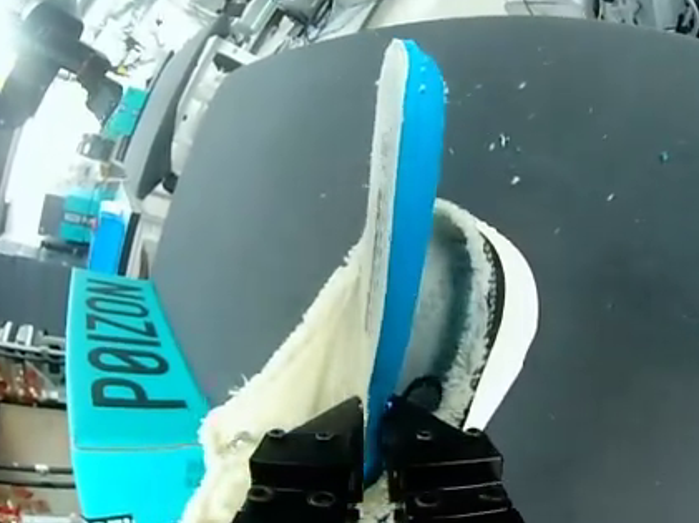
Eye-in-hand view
The distance from the camera to pixel 88,141 is 358.9 cm.
Along the camera's viewing axis, pixel 543,422 is 12.4 cm out.
Seen from the camera, of pixel 555,397 and pixel 432,55 the further one is pixel 432,55.
Between pixel 543,422 and pixel 555,397, the distance is 1.2 cm.
Weighing pixel 570,470 against pixel 97,253 for camera distance, the nearer is pixel 570,470.
